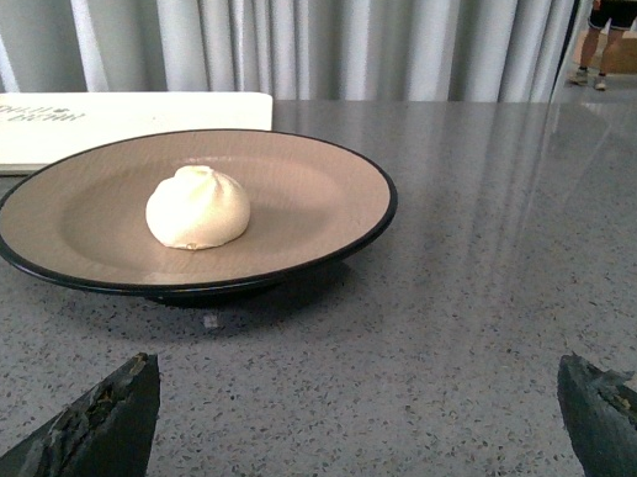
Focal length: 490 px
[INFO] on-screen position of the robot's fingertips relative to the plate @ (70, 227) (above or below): below
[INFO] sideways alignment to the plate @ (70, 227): 141 mm left
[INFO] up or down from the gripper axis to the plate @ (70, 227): down
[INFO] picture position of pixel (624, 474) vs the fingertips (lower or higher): lower
